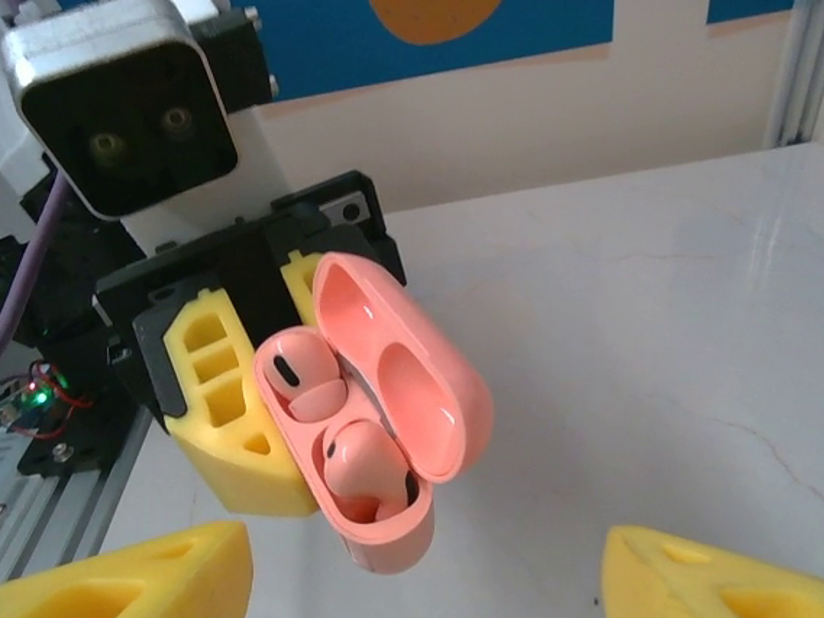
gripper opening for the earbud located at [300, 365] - 0.6 inches
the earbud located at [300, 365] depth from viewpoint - 4.7 inches
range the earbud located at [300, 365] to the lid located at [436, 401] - 1.3 inches
